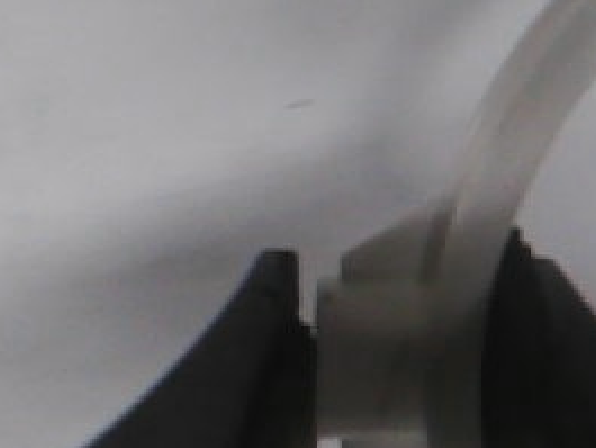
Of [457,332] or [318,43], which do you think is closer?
[457,332]

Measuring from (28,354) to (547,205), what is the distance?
3.69 inches

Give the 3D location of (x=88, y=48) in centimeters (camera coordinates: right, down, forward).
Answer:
(-3.6, -3.0, 19.2)

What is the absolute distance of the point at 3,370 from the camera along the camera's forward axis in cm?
20.2

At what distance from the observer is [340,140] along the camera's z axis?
193mm

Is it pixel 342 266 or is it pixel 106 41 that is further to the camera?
pixel 106 41

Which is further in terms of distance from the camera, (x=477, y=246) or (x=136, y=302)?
(x=136, y=302)

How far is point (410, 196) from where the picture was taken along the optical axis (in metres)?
0.194

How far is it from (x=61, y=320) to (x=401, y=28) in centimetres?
7.8

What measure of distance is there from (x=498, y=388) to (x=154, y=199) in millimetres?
91

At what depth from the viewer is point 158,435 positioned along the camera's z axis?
0.088 meters

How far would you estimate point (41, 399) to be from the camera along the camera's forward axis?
20.2cm

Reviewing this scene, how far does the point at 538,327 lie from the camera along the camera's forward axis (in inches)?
4.25

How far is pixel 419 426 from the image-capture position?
0.130 metres

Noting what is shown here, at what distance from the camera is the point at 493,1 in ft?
0.617

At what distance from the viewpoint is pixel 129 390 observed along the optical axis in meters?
0.201

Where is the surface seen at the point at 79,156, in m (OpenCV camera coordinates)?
(-0.037, -0.012, 0.195)

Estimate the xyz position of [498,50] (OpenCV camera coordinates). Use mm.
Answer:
(35, -30, 190)

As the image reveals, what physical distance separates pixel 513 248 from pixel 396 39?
0.073 meters

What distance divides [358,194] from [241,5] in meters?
0.039
